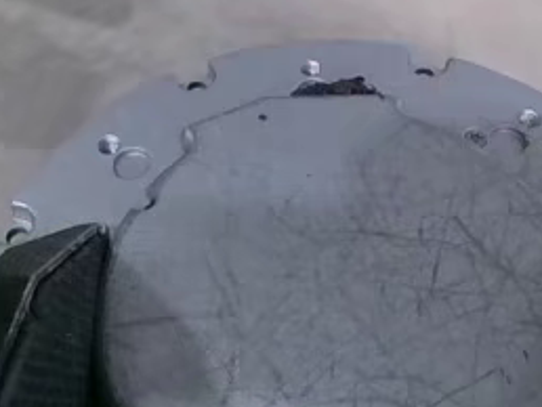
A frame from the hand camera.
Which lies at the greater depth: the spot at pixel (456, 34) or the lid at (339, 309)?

The spot at pixel (456, 34)

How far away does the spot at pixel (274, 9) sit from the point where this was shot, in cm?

Roughly 18.1 centimetres

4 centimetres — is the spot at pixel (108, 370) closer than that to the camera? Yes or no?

No

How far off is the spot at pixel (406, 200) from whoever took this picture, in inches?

Roughly 4.0 inches

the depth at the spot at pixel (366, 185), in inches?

Roughly 4.1 inches

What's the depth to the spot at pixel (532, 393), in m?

Roughly 0.088 metres

